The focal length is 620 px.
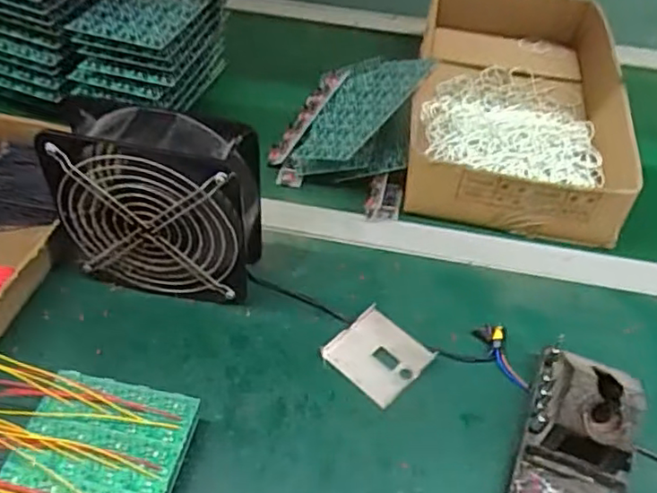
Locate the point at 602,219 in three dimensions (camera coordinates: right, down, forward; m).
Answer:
(0.256, -0.026, 0.583)

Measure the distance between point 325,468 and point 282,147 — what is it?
366 millimetres

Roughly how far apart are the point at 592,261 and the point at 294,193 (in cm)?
29.7

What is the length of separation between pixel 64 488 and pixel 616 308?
0.458 metres

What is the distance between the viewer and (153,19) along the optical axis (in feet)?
2.166

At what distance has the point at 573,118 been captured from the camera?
756mm

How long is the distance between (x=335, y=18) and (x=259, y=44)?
133 mm

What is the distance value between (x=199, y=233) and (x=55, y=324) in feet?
0.495

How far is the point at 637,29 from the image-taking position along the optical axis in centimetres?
104.2

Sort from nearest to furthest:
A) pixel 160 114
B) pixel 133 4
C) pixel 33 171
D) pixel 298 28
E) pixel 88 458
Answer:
pixel 88 458, pixel 160 114, pixel 33 171, pixel 133 4, pixel 298 28

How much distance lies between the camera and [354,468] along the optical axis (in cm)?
43.3

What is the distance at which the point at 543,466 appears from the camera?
0.433 m

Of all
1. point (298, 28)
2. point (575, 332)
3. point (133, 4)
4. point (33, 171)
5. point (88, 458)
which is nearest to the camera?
point (88, 458)

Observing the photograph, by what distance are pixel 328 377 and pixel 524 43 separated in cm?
63.3

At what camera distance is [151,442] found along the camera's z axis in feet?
1.343

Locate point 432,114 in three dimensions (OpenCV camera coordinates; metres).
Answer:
(0.123, -0.156, 0.739)

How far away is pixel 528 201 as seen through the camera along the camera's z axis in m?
0.579

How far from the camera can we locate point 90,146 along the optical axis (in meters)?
0.441

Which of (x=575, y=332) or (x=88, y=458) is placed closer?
(x=88, y=458)

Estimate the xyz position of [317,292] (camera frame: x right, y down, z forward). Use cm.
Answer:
(-0.9, 4.0, 54.0)

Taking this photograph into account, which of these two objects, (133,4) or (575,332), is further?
(133,4)

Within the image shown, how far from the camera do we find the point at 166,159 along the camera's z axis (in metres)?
0.427

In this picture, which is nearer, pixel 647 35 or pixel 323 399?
pixel 323 399
